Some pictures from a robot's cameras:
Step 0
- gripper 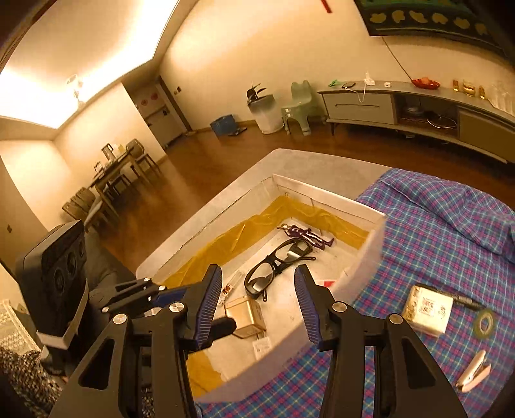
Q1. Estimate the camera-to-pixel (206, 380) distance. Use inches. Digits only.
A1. 7.5

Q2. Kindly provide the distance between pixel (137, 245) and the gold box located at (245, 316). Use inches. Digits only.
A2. 74.3

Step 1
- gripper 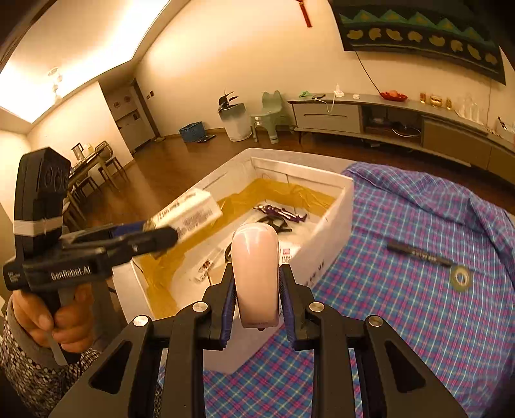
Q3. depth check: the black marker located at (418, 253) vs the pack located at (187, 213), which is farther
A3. black marker

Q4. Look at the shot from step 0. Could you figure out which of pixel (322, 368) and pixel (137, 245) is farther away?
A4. pixel (137, 245)

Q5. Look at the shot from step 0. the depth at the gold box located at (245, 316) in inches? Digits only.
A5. 10.0

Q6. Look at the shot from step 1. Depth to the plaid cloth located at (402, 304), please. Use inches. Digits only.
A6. 8.0

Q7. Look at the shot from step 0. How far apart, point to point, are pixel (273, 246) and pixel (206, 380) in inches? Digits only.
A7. 10.9

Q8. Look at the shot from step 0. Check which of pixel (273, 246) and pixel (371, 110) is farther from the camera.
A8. pixel (371, 110)

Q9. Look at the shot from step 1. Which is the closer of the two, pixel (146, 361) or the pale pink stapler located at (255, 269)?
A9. pixel (146, 361)

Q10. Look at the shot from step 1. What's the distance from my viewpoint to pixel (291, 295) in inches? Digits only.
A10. 3.4

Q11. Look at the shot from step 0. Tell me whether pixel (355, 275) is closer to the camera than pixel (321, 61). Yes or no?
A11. yes

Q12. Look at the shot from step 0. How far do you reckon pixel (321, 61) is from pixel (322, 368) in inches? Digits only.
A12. 79.8

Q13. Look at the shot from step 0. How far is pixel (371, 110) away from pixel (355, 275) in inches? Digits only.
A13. 55.8

